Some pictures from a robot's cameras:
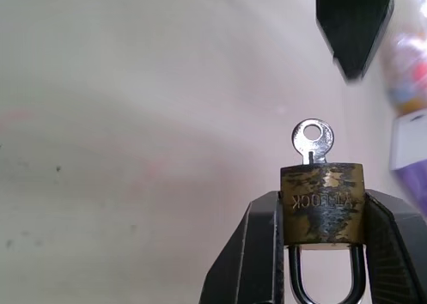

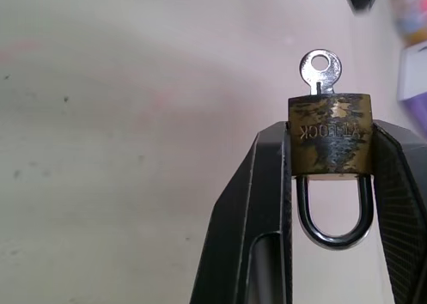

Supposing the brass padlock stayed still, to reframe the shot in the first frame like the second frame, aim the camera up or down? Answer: down
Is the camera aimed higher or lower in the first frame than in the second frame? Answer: higher
